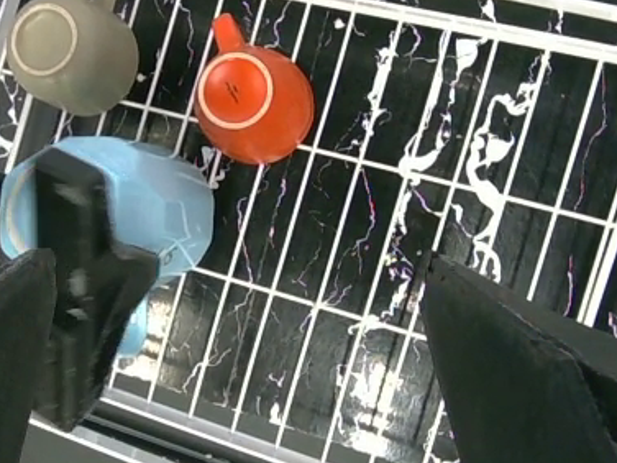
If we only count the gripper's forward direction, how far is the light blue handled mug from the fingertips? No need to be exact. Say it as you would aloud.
four inches
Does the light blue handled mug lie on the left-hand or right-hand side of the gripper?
left
